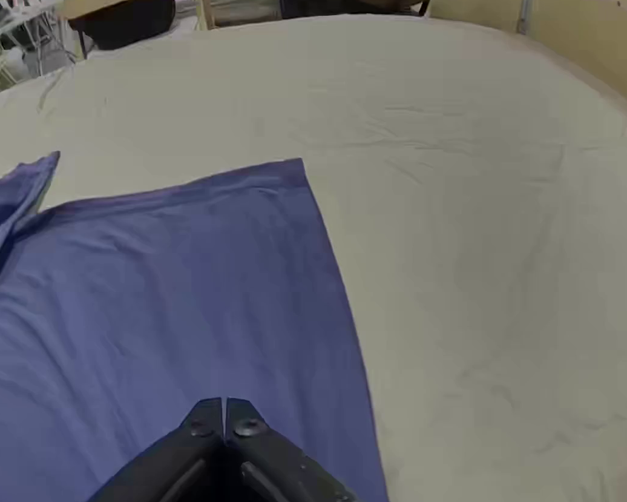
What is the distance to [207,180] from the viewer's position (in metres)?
0.337

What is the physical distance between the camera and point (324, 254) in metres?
0.276

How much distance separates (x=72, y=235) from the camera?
0.285 m

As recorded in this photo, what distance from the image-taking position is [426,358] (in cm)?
22.0

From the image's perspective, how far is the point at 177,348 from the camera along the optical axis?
218 millimetres

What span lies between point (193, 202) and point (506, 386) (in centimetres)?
30.7

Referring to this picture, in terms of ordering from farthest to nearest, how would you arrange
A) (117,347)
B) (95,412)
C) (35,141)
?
(35,141), (117,347), (95,412)

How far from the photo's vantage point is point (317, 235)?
0.944 feet

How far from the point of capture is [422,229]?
29.5cm

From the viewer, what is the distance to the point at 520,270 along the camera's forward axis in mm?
269

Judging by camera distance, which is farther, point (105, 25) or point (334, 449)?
point (105, 25)

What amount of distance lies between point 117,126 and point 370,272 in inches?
16.68

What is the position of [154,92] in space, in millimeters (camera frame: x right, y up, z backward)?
(-263, 280, -510)

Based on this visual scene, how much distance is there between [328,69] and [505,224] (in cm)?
39.7

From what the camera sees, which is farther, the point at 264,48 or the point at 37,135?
the point at 264,48

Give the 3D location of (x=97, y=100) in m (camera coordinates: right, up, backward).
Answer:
(-0.390, 0.291, -0.515)

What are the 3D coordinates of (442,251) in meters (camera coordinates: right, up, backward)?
(0.108, 0.000, -0.280)

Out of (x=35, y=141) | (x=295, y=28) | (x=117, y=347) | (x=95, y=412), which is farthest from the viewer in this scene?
(x=295, y=28)

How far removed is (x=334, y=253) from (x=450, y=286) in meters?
0.096

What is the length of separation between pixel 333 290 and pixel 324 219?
0.241ft

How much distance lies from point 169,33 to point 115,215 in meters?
1.122

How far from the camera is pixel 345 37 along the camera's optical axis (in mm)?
691

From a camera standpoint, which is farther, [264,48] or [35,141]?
[264,48]
